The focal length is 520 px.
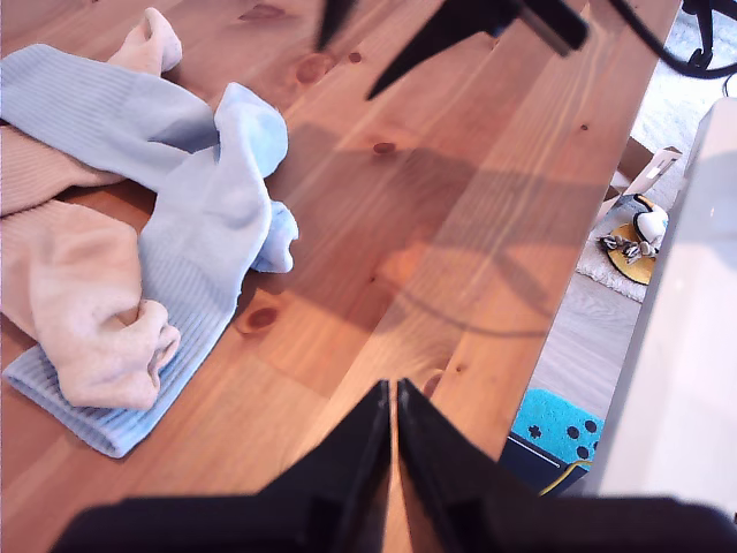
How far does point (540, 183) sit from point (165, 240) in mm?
250

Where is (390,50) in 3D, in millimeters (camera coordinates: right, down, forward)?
(12, -192, 430)

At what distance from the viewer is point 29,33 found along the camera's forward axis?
376 mm

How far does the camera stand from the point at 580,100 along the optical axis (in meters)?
0.43

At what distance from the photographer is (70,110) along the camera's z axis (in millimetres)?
317

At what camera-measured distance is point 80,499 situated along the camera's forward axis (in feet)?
0.73

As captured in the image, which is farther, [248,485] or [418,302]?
[418,302]

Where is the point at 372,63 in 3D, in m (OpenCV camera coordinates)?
(-0.003, -0.174, 0.416)

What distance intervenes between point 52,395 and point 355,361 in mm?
141

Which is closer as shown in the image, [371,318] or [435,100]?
[371,318]

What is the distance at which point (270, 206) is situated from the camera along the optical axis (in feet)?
0.86

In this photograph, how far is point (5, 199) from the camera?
0.913ft

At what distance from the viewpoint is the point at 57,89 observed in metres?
0.32

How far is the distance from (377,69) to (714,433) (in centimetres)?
33.3

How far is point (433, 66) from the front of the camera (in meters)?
0.43

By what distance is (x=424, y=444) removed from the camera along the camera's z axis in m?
0.10

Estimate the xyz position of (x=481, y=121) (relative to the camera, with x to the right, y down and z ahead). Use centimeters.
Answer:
(8.0, -12.3, 39.7)

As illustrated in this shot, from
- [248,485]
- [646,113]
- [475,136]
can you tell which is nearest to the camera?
[248,485]

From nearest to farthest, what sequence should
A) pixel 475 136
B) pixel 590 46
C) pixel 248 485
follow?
pixel 248 485, pixel 475 136, pixel 590 46

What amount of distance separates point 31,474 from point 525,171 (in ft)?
1.11

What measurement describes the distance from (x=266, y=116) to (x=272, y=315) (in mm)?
122

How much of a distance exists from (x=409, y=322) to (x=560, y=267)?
109 mm
